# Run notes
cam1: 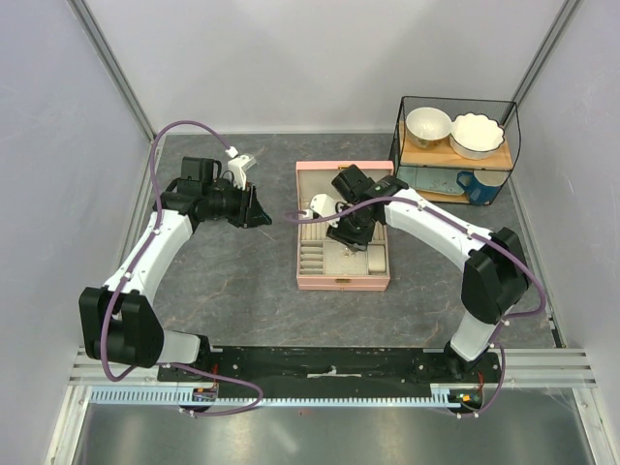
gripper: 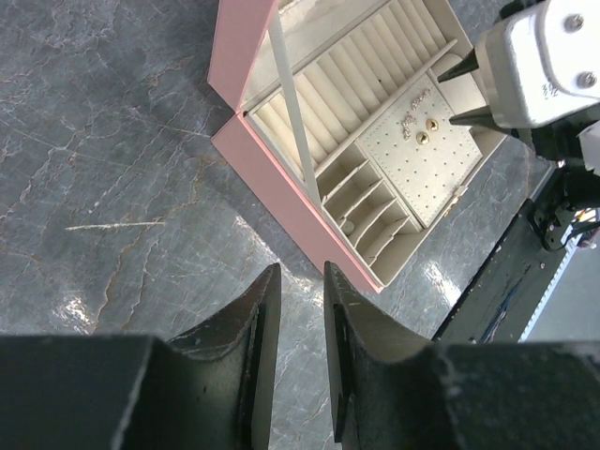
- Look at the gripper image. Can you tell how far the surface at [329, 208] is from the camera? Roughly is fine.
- ~29 cm
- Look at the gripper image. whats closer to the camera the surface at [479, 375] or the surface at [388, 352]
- the surface at [479, 375]
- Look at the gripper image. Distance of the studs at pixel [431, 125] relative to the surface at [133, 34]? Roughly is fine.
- ~26 cm
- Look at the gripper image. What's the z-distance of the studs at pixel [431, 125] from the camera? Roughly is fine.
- ~32 cm
